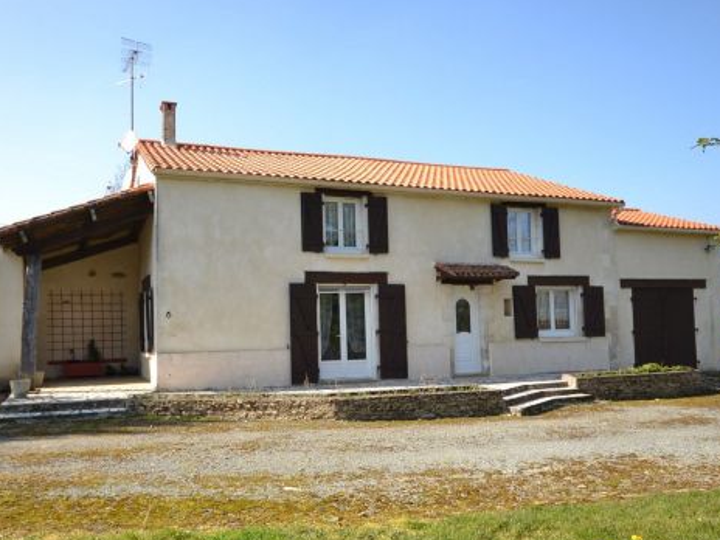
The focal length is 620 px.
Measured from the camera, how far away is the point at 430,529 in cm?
466

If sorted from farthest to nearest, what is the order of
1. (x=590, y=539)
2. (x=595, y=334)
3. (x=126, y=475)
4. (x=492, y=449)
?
(x=595, y=334)
(x=492, y=449)
(x=126, y=475)
(x=590, y=539)

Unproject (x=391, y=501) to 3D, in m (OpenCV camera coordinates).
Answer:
(0.29, 2.13, 5.61)

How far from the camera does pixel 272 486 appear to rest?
6.09 m

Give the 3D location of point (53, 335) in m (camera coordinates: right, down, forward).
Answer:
(-8.25, 1.77, 16.01)

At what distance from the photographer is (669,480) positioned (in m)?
6.59

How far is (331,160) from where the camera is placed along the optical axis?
17460 mm

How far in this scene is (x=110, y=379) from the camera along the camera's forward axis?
15606 millimetres

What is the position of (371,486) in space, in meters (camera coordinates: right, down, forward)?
(0.11, 2.19, 6.15)

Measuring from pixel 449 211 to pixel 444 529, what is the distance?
12063mm

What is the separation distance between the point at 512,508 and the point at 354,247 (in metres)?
10.0

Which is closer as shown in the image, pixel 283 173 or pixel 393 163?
pixel 283 173

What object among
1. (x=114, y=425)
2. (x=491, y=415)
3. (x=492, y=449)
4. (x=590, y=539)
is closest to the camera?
(x=590, y=539)

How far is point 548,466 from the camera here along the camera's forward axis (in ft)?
23.5

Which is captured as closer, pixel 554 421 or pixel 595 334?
pixel 554 421

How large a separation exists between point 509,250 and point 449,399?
6.38 meters

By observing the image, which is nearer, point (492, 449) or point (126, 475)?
point (126, 475)

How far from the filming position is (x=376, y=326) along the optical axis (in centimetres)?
1474

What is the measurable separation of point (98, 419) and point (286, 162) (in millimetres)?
8271

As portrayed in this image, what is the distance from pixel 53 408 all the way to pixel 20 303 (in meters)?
4.26

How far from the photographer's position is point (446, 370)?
15380 millimetres

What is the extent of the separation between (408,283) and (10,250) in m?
9.33

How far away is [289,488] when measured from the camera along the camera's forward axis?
6034mm
